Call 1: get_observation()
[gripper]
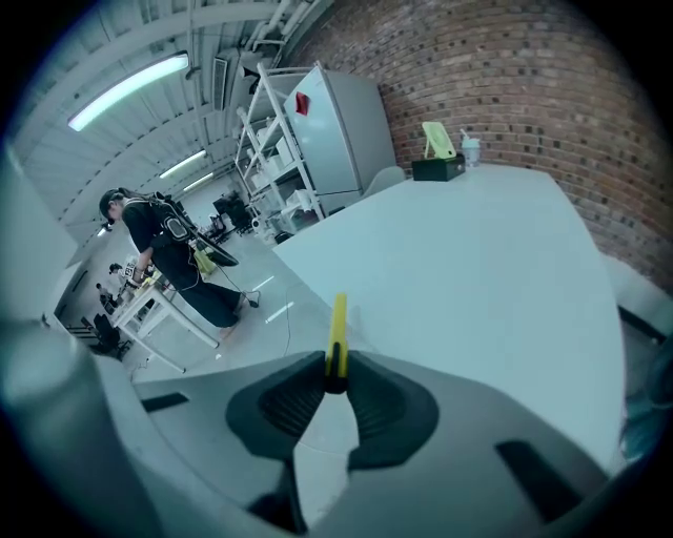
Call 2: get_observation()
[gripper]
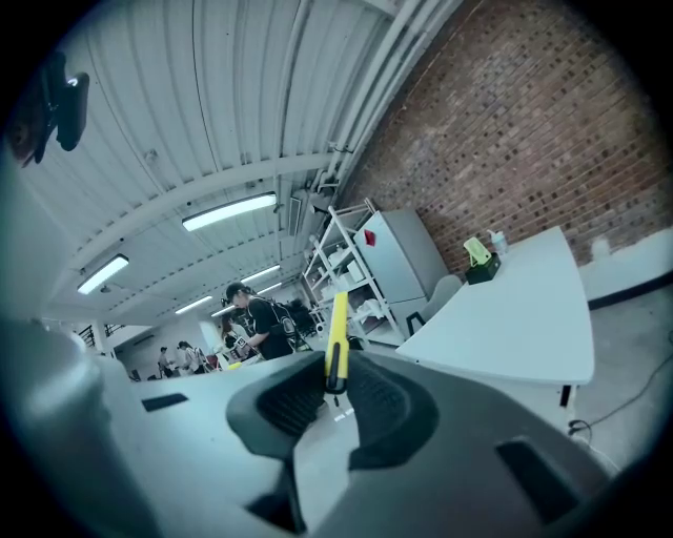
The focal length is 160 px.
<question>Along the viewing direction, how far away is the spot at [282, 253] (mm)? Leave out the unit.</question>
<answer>4468</answer>
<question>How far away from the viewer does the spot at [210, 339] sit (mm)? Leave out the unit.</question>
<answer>4062</answer>
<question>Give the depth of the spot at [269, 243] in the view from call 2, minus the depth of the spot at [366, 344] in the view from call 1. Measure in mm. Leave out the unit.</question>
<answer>3442</answer>
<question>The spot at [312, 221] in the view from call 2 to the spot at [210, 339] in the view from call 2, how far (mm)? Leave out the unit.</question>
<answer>4859</answer>
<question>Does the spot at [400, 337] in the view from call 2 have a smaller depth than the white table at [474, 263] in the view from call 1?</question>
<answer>No</answer>
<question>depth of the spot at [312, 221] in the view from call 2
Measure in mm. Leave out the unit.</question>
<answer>3167</answer>
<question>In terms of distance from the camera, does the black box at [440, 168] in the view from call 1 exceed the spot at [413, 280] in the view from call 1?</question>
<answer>Yes</answer>
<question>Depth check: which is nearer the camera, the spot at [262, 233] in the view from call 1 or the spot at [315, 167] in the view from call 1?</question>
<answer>spot at [315, 167] in the view from call 1</answer>
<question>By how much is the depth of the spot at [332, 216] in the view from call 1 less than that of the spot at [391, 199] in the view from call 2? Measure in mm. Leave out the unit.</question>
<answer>1382</answer>
